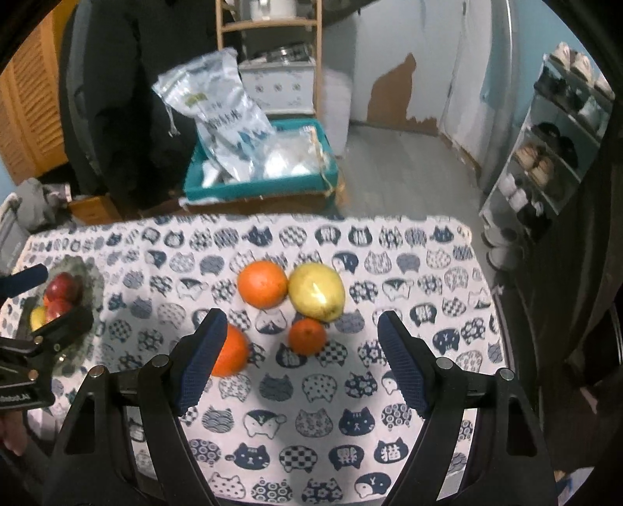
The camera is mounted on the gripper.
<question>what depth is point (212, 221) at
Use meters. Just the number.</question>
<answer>0.374</answer>
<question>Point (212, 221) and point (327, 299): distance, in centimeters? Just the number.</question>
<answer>22.9</answer>
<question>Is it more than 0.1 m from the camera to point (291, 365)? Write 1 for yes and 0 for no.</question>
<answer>1</answer>
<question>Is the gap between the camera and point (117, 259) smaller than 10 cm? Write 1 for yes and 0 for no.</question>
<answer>0</answer>
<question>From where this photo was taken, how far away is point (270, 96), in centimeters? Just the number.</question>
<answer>60.0</answer>
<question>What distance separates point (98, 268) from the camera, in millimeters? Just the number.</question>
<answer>337</answer>
